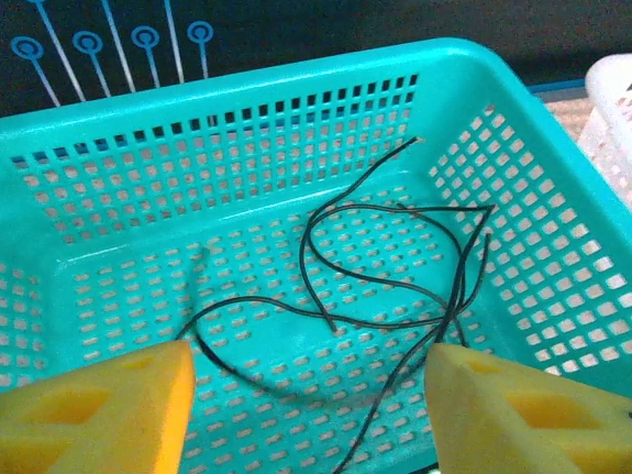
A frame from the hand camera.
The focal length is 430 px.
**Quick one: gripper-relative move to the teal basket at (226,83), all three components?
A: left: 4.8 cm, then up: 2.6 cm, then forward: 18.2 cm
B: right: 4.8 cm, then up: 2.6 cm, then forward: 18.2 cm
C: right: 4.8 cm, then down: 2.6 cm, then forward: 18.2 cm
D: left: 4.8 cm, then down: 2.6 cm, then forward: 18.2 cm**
A: left: 4.8 cm, then up: 2.6 cm, then forward: 18.2 cm

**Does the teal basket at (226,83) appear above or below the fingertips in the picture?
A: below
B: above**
B: above

